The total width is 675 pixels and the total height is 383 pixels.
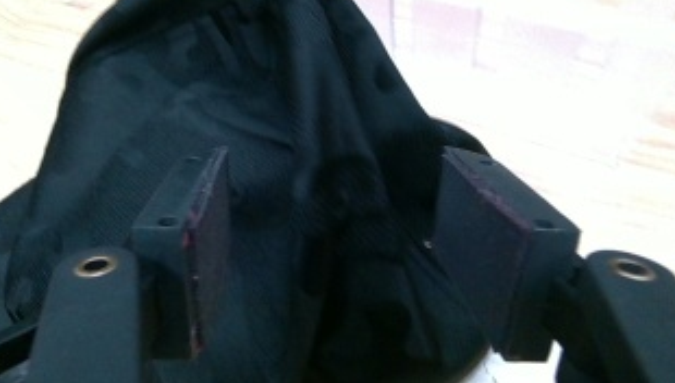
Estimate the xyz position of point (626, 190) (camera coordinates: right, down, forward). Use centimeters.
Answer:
(12.5, -0.1, 21.7)

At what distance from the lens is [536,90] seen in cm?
20.7

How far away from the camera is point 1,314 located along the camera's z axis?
175 millimetres

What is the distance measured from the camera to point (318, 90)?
0.131 m

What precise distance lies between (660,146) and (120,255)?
0.244 metres

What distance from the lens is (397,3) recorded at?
0.672 ft

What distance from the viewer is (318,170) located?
0.128m

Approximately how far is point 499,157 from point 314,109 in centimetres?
13.0

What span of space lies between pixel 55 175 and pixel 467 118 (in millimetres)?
187

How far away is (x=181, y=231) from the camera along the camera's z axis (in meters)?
0.072

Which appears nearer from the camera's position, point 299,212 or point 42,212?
point 299,212

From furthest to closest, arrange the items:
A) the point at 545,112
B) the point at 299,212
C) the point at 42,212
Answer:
the point at 545,112, the point at 42,212, the point at 299,212

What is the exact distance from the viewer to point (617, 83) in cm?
18.8

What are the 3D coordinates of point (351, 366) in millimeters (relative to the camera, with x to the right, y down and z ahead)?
(4, 51, 140)

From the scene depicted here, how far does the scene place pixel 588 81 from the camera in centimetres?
19.3

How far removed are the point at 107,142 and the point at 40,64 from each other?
167 millimetres

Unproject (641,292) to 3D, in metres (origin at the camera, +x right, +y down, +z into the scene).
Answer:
(0.040, 0.013, 0.067)

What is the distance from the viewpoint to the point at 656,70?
177mm

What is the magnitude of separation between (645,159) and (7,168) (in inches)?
12.58

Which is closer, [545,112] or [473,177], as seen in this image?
[473,177]

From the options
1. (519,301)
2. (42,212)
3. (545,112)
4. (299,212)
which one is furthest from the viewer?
(545,112)

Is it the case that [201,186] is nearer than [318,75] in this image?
Yes

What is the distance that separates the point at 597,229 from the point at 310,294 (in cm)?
14.0
